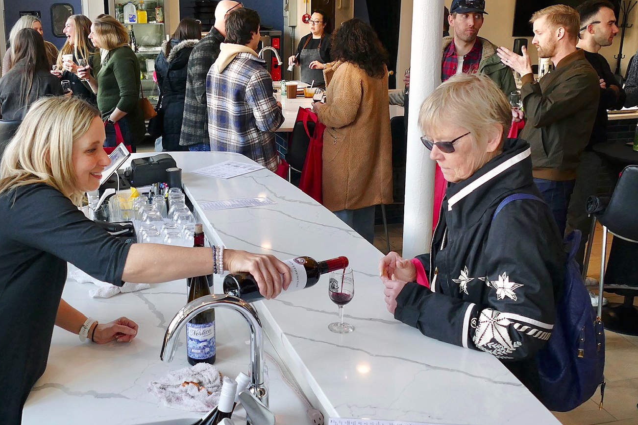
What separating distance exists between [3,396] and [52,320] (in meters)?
0.21

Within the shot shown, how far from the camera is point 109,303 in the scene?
2.40 metres

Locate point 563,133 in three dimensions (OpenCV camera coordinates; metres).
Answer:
(1.34, -0.43, 3.88)

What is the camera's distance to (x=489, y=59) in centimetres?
469

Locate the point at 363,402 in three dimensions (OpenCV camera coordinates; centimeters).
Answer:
(10, 41, 153)

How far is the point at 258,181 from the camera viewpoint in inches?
138

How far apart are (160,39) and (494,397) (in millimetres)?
9336

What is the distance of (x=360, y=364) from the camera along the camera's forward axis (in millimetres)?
1689

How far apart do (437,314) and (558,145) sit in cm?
245

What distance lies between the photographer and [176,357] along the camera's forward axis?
2049 mm

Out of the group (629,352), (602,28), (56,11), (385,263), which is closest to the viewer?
(385,263)

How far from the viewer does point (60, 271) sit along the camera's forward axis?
1841 millimetres

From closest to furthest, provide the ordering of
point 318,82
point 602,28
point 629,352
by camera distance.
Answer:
point 629,352 → point 602,28 → point 318,82

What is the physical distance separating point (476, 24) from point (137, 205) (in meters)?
2.81

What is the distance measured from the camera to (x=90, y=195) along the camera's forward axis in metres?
3.43

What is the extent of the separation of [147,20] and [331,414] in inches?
364

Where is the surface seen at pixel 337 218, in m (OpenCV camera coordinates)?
(0.07, 0.02, 2.83)

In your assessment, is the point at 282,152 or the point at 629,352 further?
the point at 282,152

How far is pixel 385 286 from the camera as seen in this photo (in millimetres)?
1879

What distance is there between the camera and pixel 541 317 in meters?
1.64

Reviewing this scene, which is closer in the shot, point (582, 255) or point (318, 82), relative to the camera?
point (582, 255)

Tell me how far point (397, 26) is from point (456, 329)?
8803 millimetres

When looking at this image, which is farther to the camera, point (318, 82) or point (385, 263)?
point (318, 82)
